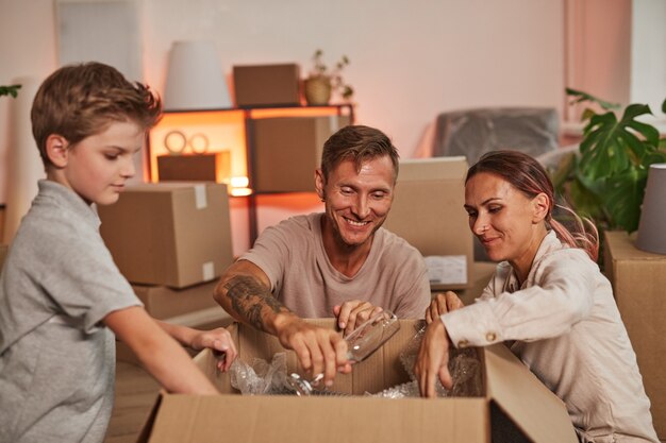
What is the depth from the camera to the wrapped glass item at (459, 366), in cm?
138.4
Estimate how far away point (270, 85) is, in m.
4.934
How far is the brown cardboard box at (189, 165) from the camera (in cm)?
474.6
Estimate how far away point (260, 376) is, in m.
1.438
